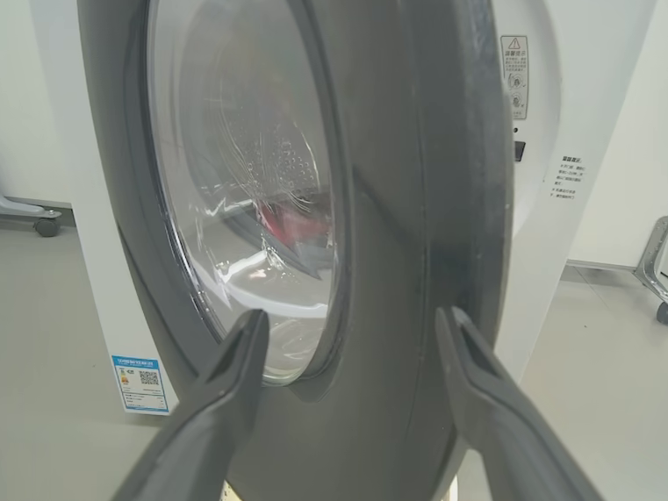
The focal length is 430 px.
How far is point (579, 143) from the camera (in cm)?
42.8
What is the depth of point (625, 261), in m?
1.16
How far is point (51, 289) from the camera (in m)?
0.92
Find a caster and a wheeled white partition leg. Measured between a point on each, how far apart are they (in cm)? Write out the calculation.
Caster: pixel (665, 313), depth ≈ 106.1 cm
Wheeled white partition leg: pixel (646, 274), depth ≈ 115.6 cm
Offset in the image plane ≈ 10.1 cm
Depth offset = 115.6 − 106.1 = 9.5 cm
Straight-line distance = √(offset in the image plane² + depth offset²) = √(10.1² + 9.5²) = 13.9 cm
